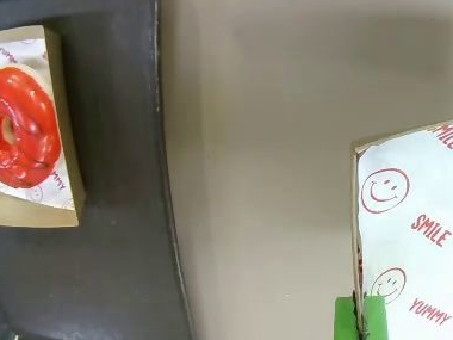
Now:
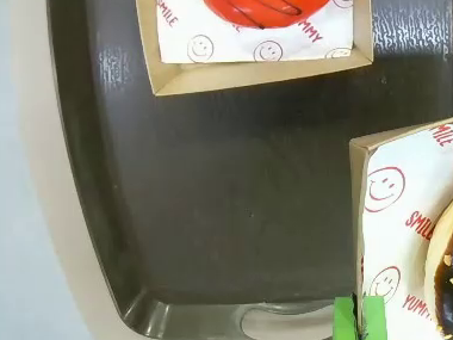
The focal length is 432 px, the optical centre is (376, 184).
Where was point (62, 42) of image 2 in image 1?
out of view
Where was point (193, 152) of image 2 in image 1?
[13, 246]
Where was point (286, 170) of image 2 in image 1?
[66, 270]
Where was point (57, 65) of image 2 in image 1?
out of view
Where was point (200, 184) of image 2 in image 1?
[20, 267]
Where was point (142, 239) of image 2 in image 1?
out of view
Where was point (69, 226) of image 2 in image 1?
out of view
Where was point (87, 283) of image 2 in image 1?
out of view
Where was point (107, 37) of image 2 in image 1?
out of view
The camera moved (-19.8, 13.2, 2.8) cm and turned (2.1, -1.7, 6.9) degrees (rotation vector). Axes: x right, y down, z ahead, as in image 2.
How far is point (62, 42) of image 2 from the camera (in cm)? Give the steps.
In image 1: out of view, so can't triangulate
Estimated depth ≈ 22.3 cm
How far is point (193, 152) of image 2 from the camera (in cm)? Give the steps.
In image 1: (13, 246)
Lens distortion: too large to triangulate
Estimated depth ≈ 28.0 cm
